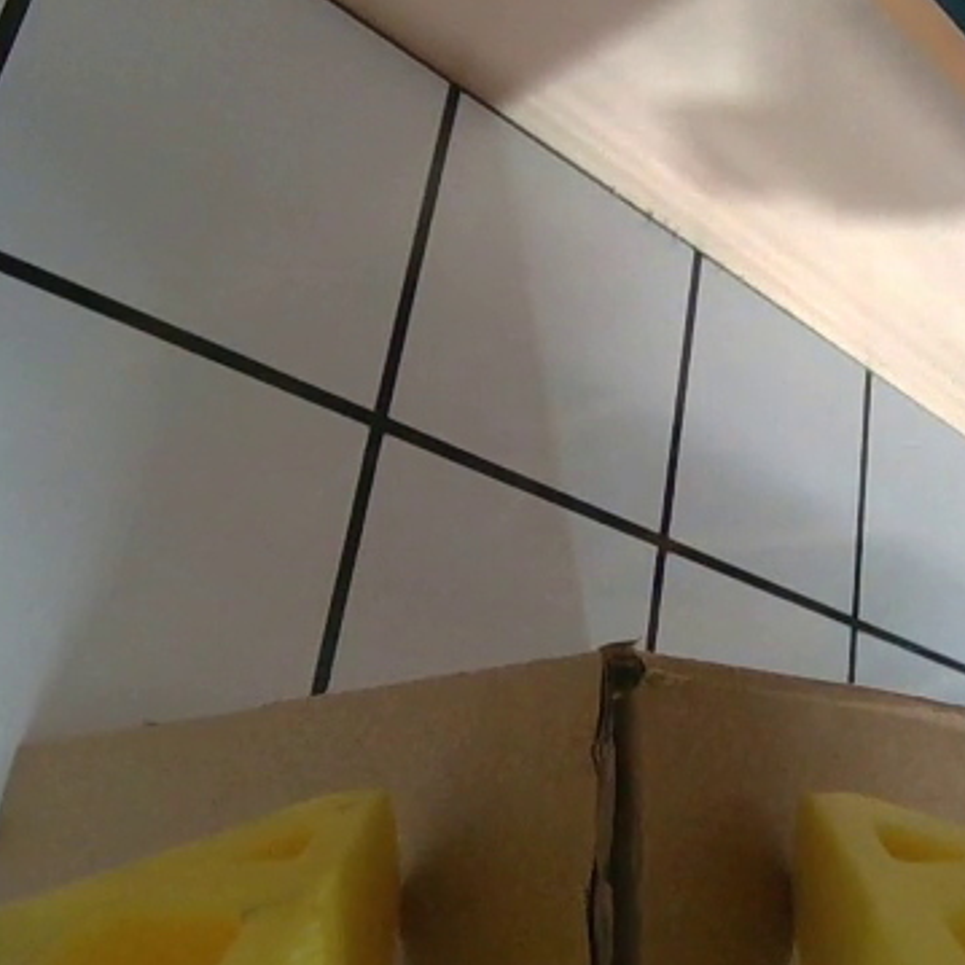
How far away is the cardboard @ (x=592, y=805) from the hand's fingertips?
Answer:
About 1 centimeter
